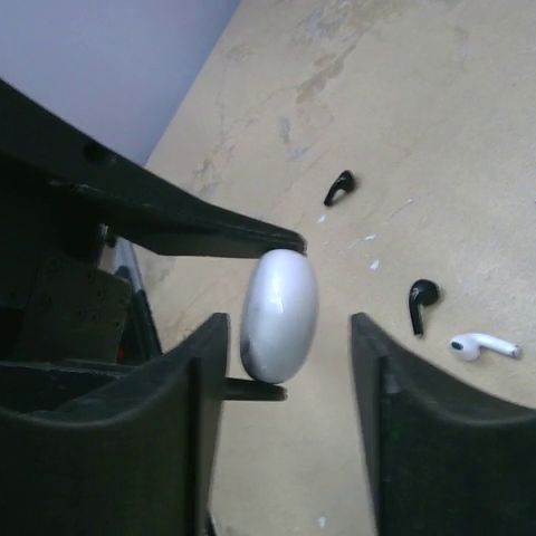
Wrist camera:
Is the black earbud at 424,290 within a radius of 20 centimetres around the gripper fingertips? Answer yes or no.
Yes.

